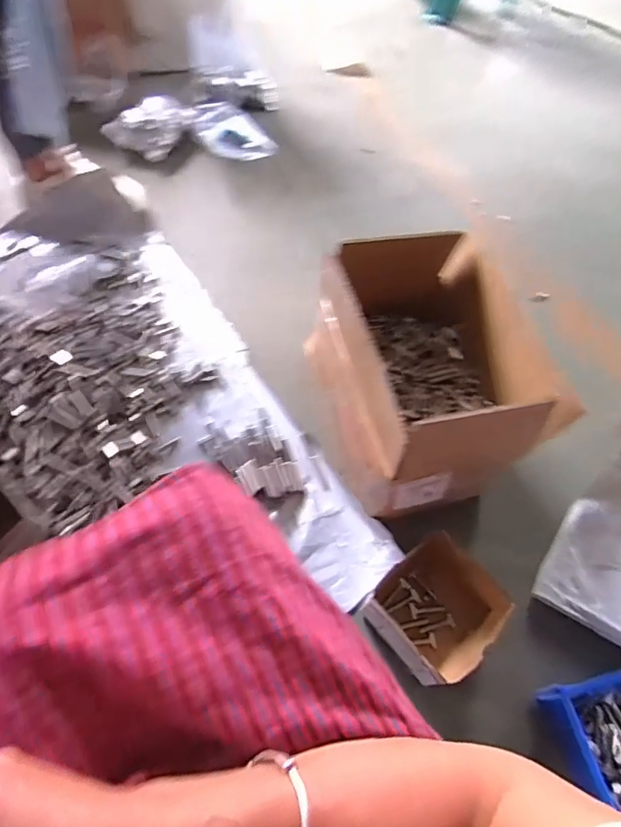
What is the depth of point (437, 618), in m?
0.648
